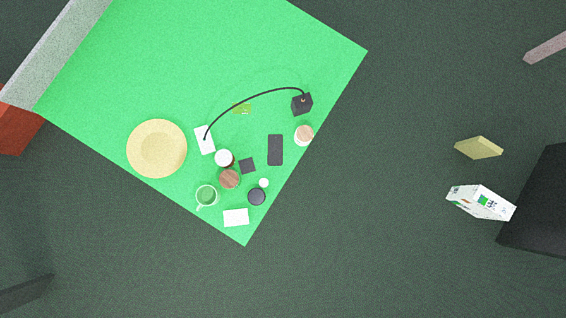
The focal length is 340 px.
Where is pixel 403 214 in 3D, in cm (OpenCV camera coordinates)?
(83.5, 38.3, 233.8)

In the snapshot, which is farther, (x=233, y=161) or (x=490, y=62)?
(x=490, y=62)

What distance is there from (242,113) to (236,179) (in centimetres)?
31.8

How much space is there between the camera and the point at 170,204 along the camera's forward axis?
2.293 meters

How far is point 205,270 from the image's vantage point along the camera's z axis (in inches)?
88.77

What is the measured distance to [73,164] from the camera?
7.547 ft

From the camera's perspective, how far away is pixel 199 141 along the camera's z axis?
1462 millimetres

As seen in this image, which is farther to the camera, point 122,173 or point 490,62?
point 490,62

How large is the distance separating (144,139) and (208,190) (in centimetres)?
36.2

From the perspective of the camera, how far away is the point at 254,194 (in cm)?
136.9

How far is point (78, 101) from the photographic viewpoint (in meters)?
1.496

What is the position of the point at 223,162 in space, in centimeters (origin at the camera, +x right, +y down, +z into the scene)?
(-24.4, 1.4, 137.8)

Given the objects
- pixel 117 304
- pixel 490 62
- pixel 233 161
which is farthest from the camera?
pixel 490 62

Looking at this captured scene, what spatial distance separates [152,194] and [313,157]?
1.129 meters

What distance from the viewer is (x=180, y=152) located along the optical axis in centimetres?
147.4

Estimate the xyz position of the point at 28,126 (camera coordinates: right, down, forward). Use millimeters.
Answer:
(-1674, -214, 2219)

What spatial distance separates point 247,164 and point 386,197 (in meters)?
1.254

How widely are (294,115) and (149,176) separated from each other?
0.681 meters

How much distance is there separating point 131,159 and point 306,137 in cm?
76.1

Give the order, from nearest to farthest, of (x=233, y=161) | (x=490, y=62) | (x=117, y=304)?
(x=233, y=161), (x=117, y=304), (x=490, y=62)

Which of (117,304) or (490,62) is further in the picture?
(490,62)

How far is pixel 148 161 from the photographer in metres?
1.474

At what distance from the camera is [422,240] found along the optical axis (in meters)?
2.323
